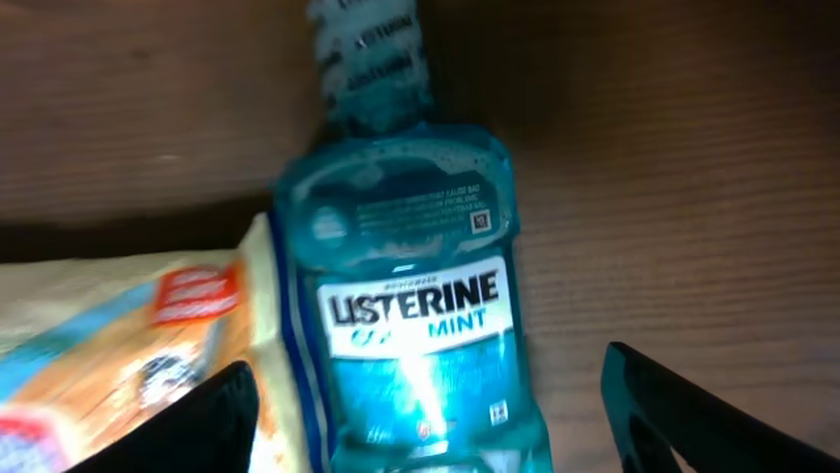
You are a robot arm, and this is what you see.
<question>Look at the Listerine bottle: is the packet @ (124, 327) to its left or its right in the photo?</question>
<answer>Left</answer>
<question>If the packet were slid to the Listerine bottle, which way would it move in the image, down or up?</question>
<answer>Up</answer>
